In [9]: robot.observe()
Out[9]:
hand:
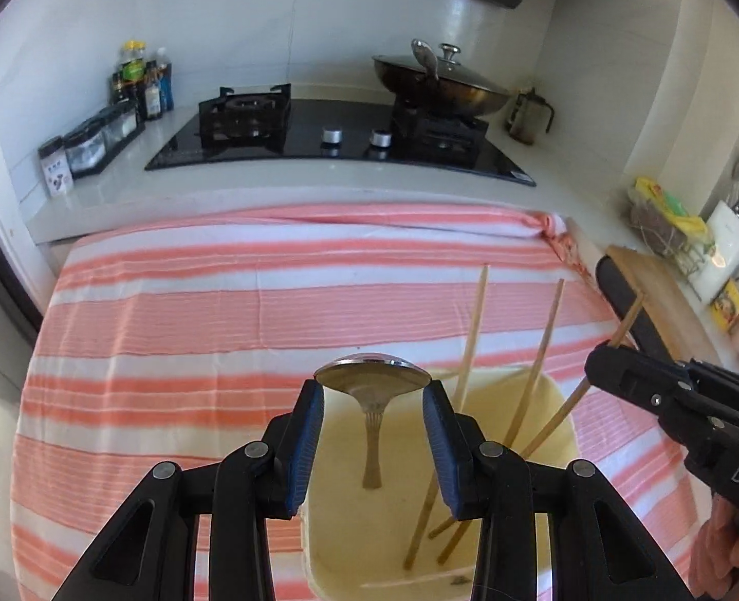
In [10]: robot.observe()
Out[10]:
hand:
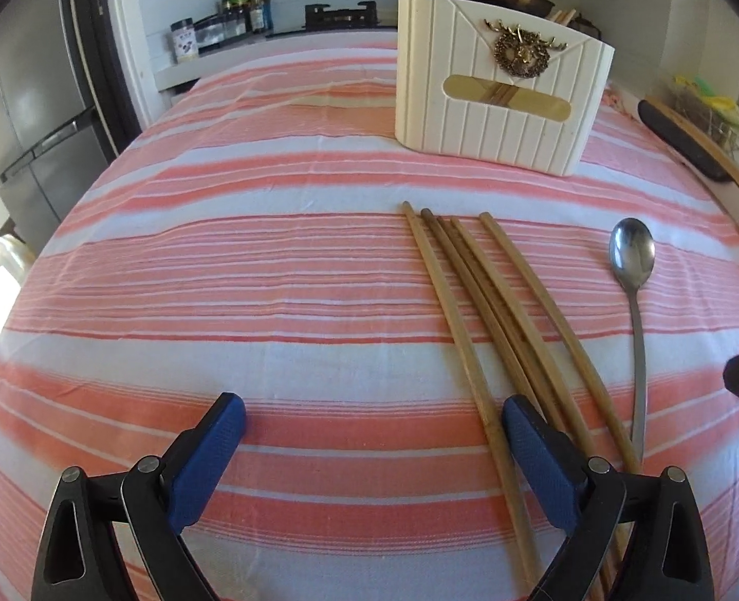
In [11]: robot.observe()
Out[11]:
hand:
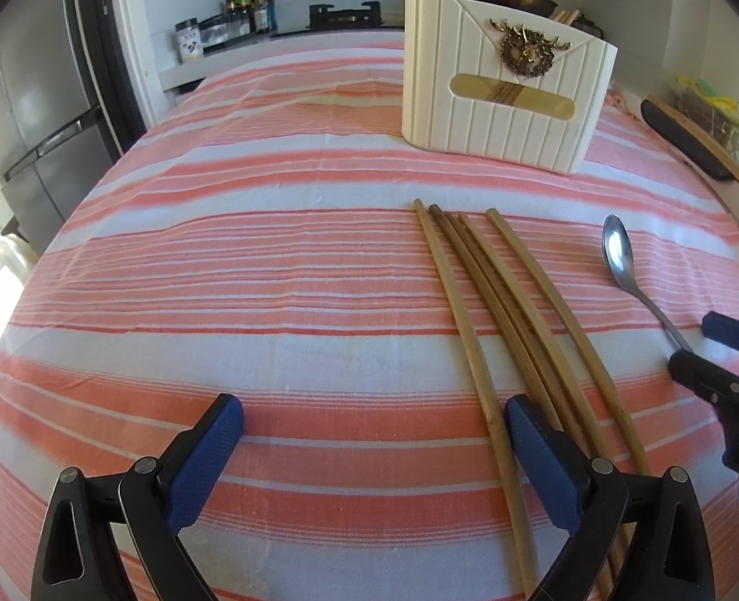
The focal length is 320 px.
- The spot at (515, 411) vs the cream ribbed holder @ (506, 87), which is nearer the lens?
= spot at (515, 411)
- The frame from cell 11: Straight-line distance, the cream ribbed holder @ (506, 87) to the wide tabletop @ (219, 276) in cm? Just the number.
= 21.7
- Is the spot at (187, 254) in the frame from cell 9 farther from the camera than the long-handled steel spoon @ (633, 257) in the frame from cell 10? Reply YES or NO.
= YES.
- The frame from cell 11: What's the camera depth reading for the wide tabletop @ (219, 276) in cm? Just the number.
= 14.8
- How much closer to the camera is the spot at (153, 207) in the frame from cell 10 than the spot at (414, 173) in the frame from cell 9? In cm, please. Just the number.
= 29.9
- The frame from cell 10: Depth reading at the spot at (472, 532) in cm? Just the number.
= 8.1
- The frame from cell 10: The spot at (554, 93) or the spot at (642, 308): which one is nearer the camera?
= spot at (642, 308)
